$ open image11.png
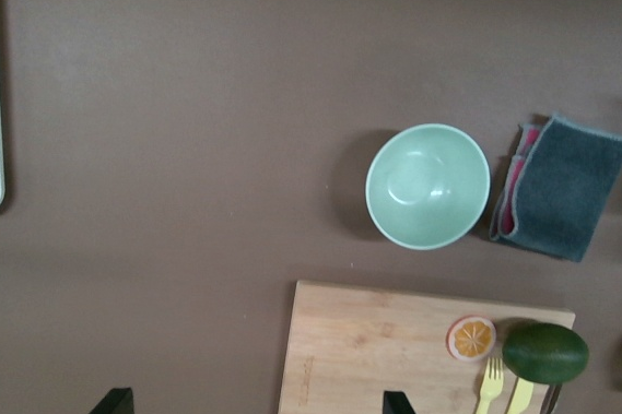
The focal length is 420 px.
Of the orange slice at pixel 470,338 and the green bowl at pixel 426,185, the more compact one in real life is the orange slice.
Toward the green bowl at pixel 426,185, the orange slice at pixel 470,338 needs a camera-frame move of 6.6 cm to the left, 17.1 cm up and 4.7 cm back.
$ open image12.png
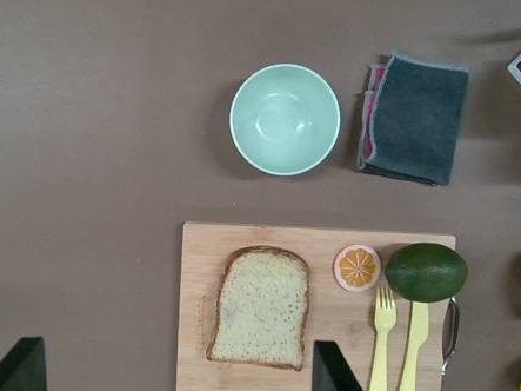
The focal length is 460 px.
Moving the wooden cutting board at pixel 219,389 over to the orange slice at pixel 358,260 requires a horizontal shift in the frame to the right.
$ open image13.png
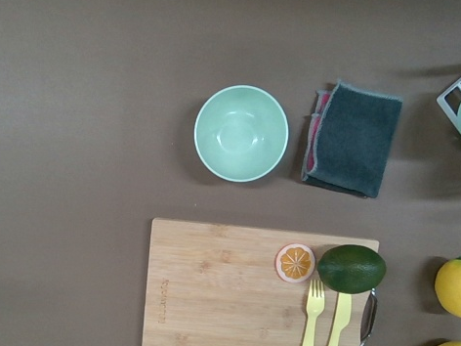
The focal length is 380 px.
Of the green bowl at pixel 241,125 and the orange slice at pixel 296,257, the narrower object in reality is the orange slice.
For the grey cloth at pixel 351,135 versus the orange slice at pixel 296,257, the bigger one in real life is the grey cloth.
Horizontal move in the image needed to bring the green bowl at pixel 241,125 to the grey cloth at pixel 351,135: right.
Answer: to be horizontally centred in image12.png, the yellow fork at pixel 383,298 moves left.
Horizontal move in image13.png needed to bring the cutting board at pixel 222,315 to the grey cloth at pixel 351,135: right.
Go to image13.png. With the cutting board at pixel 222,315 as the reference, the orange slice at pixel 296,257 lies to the right in the picture.
